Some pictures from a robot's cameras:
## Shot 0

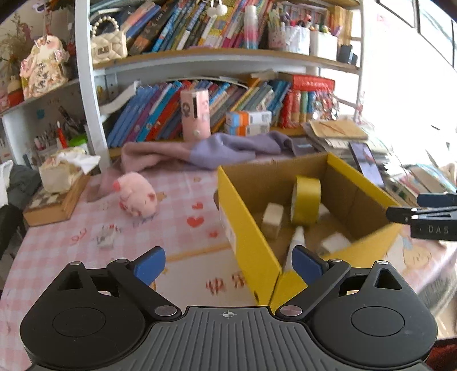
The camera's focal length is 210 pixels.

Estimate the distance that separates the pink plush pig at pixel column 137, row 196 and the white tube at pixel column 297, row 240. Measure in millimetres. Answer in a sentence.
The distance of the pink plush pig at pixel column 137, row 196 from the white tube at pixel column 297, row 240 is about 303 millimeters.
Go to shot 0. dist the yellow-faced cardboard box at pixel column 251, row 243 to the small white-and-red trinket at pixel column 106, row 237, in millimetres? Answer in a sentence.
From the yellow-faced cardboard box at pixel column 251, row 243 to the small white-and-red trinket at pixel column 106, row 237 it is 276 millimeters.
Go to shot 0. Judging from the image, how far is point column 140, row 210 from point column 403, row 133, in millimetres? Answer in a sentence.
The straight-line distance between point column 140, row 210 and point column 403, row 133 is 1494 millimeters.
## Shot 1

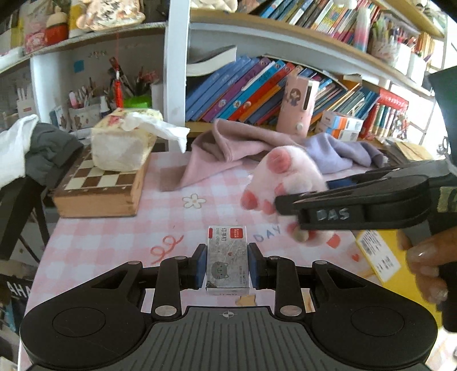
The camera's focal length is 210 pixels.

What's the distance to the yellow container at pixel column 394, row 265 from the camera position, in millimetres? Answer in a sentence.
The depth at the yellow container at pixel column 394, row 265 is 224 millimeters.
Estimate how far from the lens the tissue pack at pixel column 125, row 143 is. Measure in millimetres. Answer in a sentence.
Measured from the camera, the tissue pack at pixel column 125, row 143 is 281 millimeters away.
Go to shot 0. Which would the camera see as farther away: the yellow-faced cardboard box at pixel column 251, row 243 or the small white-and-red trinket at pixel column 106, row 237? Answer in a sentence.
Between the yellow-faced cardboard box at pixel column 251, row 243 and the small white-and-red trinket at pixel column 106, row 237, the more distant from the lens is the small white-and-red trinket.
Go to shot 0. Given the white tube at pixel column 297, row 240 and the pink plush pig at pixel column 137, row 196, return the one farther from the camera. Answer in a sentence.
Of the white tube at pixel column 297, row 240 and the pink plush pig at pixel column 137, row 196, the one sitting further away is the pink plush pig.
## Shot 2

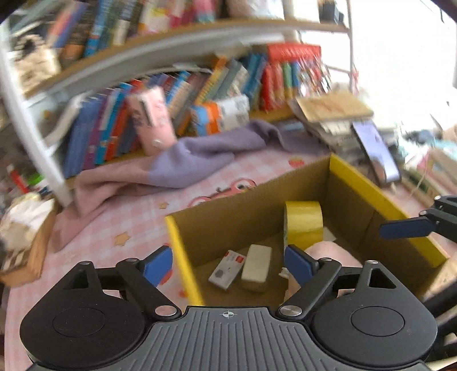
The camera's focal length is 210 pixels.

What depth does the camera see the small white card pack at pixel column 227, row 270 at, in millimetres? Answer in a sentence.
The small white card pack at pixel column 227, row 270 is at a depth of 277 millimeters.
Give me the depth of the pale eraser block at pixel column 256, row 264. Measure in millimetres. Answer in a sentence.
Looking through the camera, the pale eraser block at pixel column 256, row 264 is about 252 millimeters away.
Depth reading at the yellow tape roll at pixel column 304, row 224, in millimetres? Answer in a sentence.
The range from the camera to the yellow tape roll at pixel column 304, row 224 is 231 millimeters.
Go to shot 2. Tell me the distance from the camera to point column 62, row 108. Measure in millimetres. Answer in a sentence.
Measured from the camera, point column 62, row 108 is 512 millimeters away.
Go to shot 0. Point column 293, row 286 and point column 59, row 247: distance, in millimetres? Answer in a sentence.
Between point column 293, row 286 and point column 59, row 247, the distance is 441 millimeters.
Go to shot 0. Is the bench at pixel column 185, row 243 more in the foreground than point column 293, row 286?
No.
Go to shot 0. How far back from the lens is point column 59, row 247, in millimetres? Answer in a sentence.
The distance between the lens and point column 59, row 247 is 331 millimeters.
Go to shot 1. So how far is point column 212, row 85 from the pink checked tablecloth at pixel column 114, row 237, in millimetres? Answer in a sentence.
The direct distance between point column 212, row 85 and the pink checked tablecloth at pixel column 114, row 237 works out to 415 millimeters.
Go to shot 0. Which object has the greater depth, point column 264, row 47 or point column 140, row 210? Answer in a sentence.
Depth comparison of point column 264, row 47 and point column 140, row 210: the farther is point column 264, row 47.
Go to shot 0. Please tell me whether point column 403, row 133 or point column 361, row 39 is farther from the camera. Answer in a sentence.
Comparing how far point column 403, row 133 and point column 361, row 39 are from the camera, the farther is point column 403, row 133.
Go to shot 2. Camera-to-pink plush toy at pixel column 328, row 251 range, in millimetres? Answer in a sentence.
The estimated depth of the pink plush toy at pixel column 328, row 251 from the camera is 180 millimeters.
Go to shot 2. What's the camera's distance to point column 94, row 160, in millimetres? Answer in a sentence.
The camera is separated from point column 94, row 160 by 507 millimeters.
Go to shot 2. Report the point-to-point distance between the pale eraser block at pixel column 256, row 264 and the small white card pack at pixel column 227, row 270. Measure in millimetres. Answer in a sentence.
The Euclidean distance from the pale eraser block at pixel column 256, row 264 to the small white card pack at pixel column 227, row 270 measures 47 millimeters.
